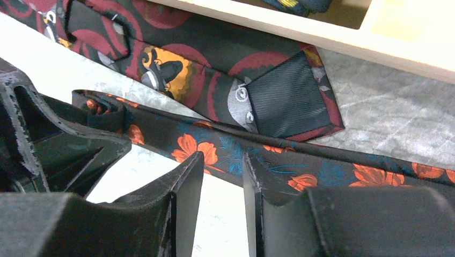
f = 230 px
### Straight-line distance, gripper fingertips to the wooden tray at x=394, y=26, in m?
It measures 0.126 m.

